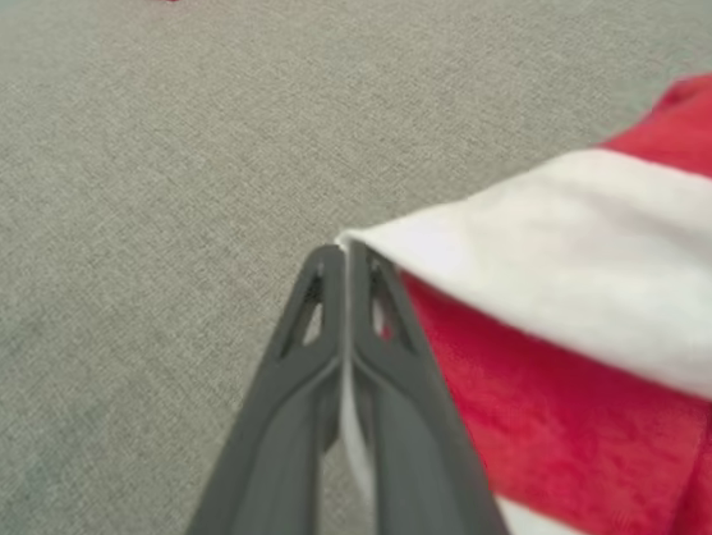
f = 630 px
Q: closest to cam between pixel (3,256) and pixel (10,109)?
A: Pixel (3,256).
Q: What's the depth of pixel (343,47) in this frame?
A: 12.5 in.
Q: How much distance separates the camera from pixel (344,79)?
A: 11.8 in.
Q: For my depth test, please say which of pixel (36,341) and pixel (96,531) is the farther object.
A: Pixel (36,341).
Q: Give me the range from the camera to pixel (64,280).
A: 9.6 in.
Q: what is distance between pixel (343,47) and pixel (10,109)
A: 7.1 in.
